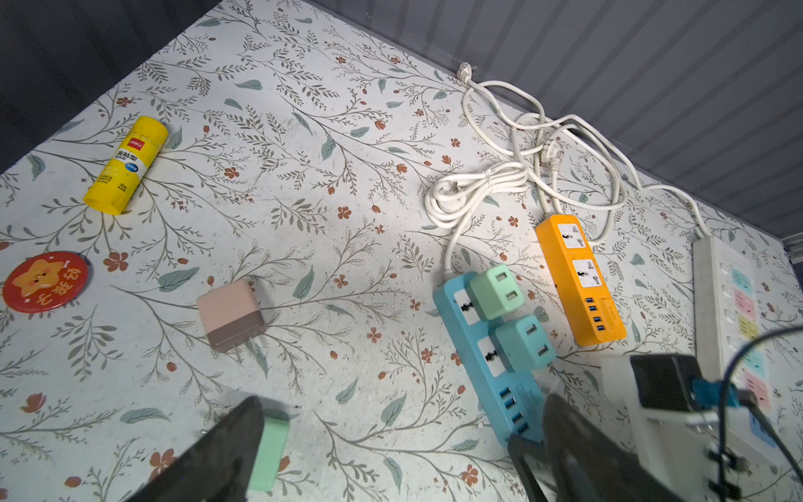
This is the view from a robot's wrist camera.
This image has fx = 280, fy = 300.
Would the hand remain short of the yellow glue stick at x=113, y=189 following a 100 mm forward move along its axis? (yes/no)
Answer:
yes
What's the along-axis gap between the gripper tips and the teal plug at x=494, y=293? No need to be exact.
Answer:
16 cm
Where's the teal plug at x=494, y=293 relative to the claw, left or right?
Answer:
right
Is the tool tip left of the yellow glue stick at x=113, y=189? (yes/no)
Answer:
no
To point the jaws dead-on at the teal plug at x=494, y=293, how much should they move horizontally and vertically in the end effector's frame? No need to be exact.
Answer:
9 cm to the right, then 6 cm down
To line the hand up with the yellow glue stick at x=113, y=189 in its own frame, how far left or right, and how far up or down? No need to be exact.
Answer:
26 cm to the left, then 2 cm up
